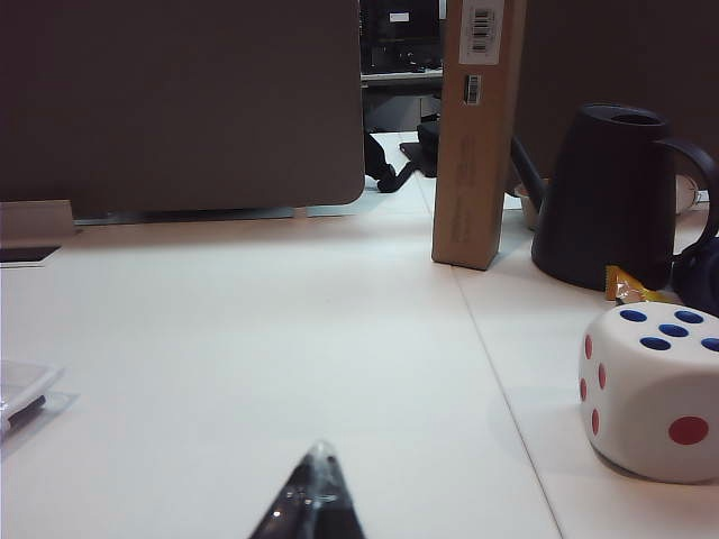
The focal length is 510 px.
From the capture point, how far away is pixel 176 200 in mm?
753

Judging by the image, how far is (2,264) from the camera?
2.149ft

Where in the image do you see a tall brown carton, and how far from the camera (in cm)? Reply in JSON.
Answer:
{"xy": [478, 135], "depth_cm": 54.4}

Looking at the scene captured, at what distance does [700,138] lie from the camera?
69.6cm

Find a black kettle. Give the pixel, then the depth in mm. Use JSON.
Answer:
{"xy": [612, 197], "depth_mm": 520}

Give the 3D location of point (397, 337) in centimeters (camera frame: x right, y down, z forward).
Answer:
(2.9, 6.5, 47.3)

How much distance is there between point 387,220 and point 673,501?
1.815 ft

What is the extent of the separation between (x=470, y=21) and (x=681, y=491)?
1.412 ft

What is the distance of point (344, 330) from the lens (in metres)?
0.486

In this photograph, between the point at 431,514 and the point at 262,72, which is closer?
the point at 431,514

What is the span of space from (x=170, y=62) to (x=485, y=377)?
1.851ft

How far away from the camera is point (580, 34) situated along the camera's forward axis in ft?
2.185

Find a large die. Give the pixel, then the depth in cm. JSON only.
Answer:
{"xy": [652, 387], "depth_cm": 28.8}

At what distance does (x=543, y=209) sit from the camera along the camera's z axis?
0.603 metres

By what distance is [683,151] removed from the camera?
483 millimetres

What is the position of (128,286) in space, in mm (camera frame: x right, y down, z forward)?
(-271, 22, 587)

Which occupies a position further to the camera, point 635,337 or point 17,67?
point 17,67

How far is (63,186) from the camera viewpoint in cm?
74.3

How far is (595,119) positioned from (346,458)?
410 mm

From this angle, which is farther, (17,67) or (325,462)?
(17,67)
